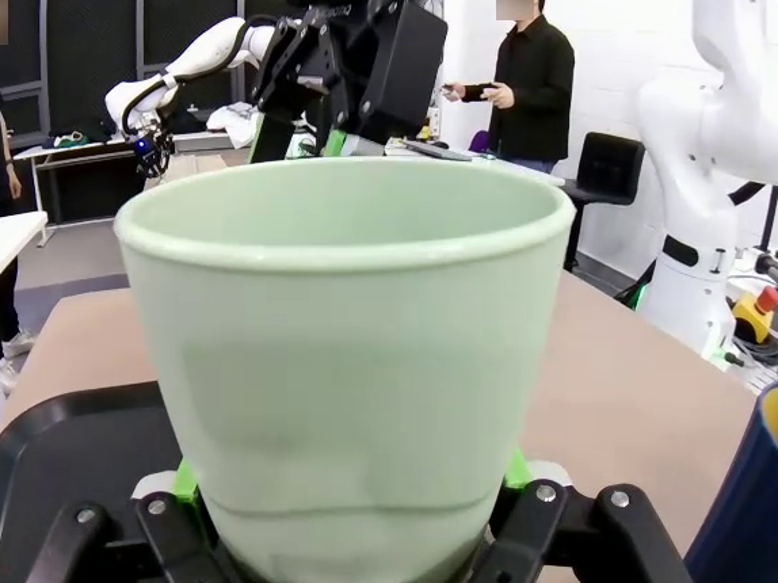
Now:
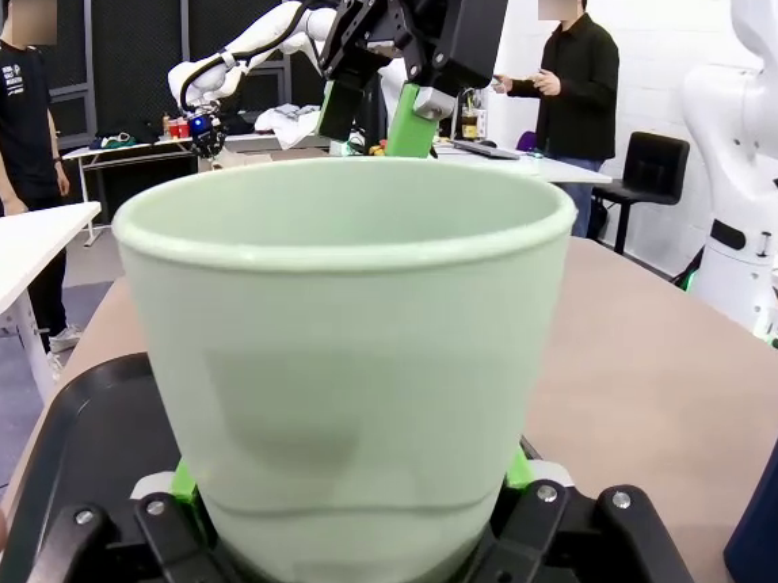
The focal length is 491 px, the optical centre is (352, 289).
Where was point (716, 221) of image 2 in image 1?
[668, 237]
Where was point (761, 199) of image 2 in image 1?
[715, 216]
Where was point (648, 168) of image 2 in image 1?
[603, 169]
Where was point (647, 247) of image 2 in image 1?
[601, 246]
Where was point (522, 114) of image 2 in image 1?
[475, 115]
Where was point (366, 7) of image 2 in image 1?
[298, 38]
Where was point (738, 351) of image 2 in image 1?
[687, 377]
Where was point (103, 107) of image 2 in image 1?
[57, 106]
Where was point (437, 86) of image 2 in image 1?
[364, 134]
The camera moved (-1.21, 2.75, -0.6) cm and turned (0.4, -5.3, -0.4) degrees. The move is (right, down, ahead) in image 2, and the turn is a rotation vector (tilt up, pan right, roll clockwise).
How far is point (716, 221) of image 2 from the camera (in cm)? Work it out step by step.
In image 1: (668, 237)
Lens distortion: too large to triangulate
Depth by eye ≈ 51.4 cm
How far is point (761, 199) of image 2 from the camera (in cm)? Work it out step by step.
In image 1: (715, 216)
Lens distortion: too large to triangulate
Depth by eye ≈ 45.4 cm
